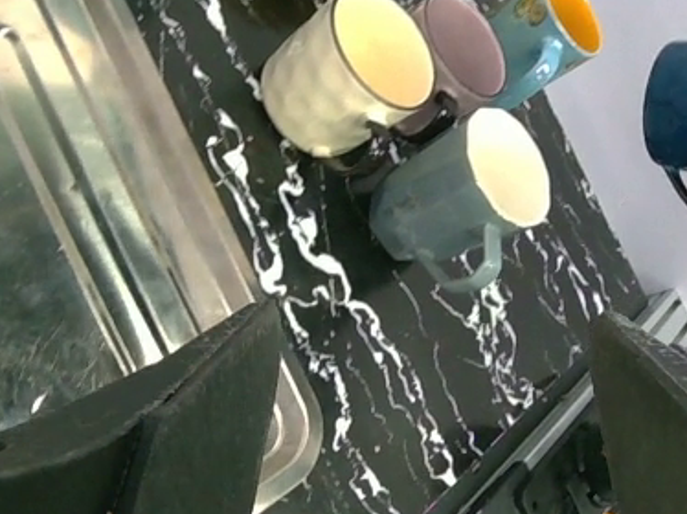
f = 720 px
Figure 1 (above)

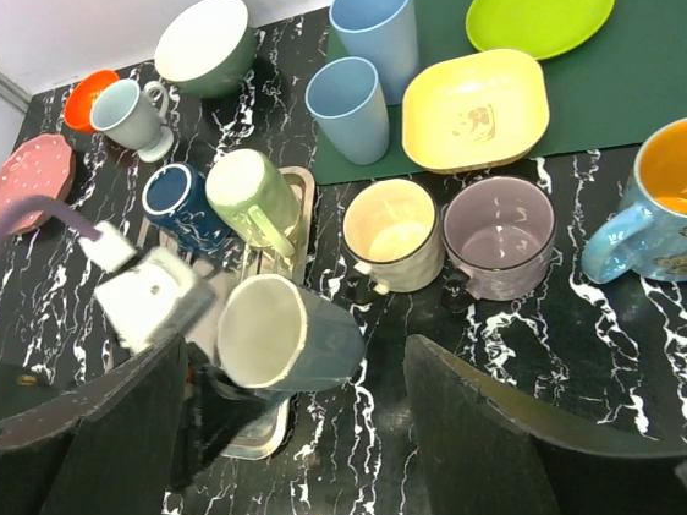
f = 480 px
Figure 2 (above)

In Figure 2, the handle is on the right.
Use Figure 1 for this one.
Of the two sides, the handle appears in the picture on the right.
